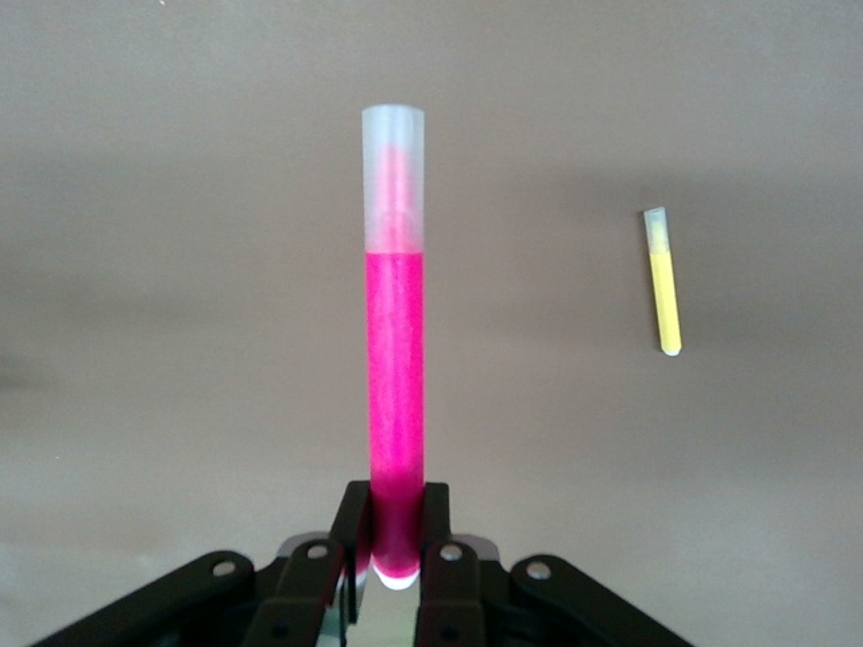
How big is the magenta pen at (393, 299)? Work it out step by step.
Actual size ≈ 12.6 cm
Edges: (393, 105), (395, 588)
Apparent size = sqrt((395 - 393)^2 + (588 - 105)^2) = 483 px
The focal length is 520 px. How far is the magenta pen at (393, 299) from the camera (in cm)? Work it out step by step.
Depth = focal length * actual size / apparent size = 520 * 12.6 / 483 = 13.6 cm
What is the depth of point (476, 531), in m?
0.561
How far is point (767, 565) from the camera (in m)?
0.560
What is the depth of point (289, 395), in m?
0.499
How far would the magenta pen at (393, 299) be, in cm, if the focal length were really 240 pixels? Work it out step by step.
Depth = focal length * actual size / apparent size = 240 * 12.6 / 483 = 6.3 cm
